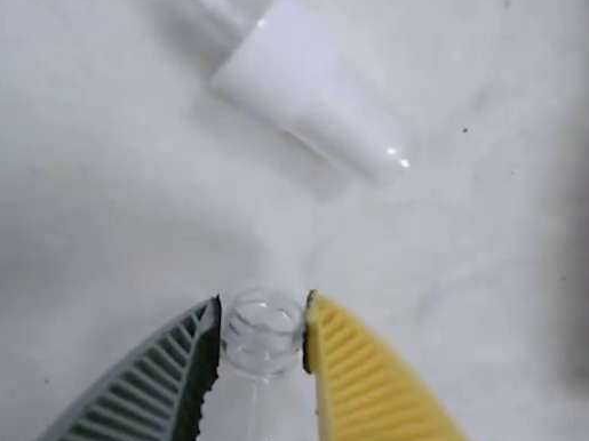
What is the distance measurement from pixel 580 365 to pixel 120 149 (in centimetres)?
14.3

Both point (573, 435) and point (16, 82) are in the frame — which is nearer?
point (16, 82)

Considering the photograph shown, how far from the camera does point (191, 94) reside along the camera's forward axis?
0.363 feet

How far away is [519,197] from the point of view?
130 mm

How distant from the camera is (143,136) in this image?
114mm

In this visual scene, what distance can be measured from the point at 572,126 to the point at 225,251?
85 millimetres

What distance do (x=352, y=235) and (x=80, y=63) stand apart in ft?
0.24

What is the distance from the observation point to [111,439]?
0.08m

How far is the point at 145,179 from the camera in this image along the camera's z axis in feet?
0.39

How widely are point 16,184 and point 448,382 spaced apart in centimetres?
12.9

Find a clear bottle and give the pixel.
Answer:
[262, 337]

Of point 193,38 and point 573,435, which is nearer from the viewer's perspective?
point 193,38

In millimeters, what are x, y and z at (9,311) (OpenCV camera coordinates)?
(-74, 24, 132)

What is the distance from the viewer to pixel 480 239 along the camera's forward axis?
0.14 m

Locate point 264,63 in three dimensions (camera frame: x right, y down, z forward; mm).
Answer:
(-6, -33, 108)

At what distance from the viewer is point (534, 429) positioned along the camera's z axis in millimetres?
168

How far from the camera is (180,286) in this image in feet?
0.43

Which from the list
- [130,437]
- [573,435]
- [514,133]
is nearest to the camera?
[130,437]
